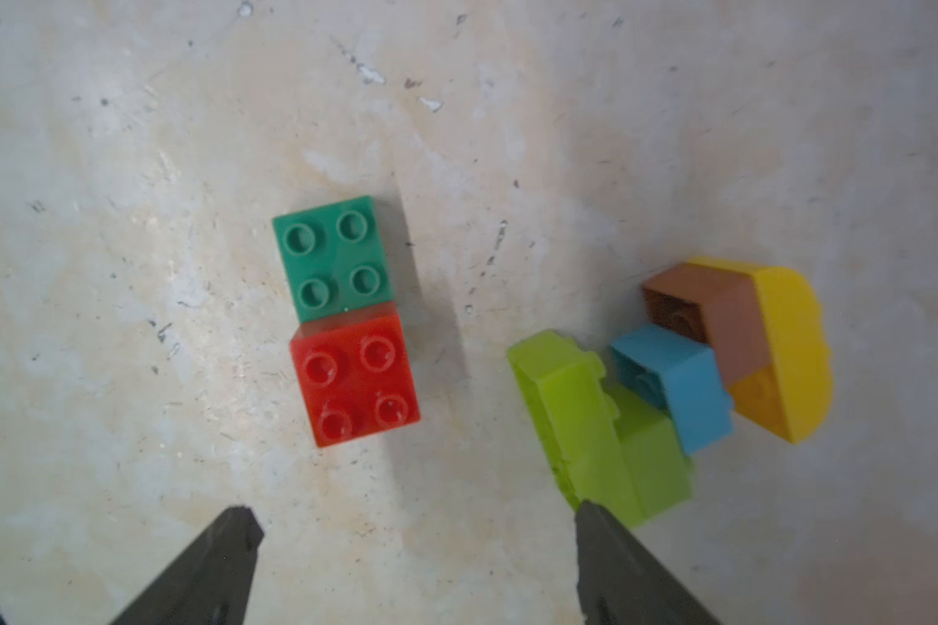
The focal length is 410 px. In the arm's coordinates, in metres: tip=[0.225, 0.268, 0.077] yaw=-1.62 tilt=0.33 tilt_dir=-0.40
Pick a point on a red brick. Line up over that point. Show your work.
Red brick: at (355, 377)
Spot straight below the gripper: (401, 397)
Offset right in the image ~ -0.016 m
Offset up in the image ~ 0.022 m
Image right, in the arm's axes = (cos(yaw), sin(yaw)) = (cos(-1.62), sin(-1.62)) = (-0.049, -0.999)
Image up, in the arm's axes = (-sin(yaw), cos(yaw)) = (0.999, -0.049)
Move = offset right * image right + offset up * image up = -0.016 * (-0.049, -0.999) + 0.022 * (0.999, -0.049) = (0.023, 0.015) m
New position = tip + move = (0.225, 0.268) + (0.023, 0.015) = (0.248, 0.283) m
Length of the move = sqrt(0.023**2 + 0.015**2) = 0.027 m
Lined up before the move (within 0.02 m)? 0.027 >= 0.02, so no
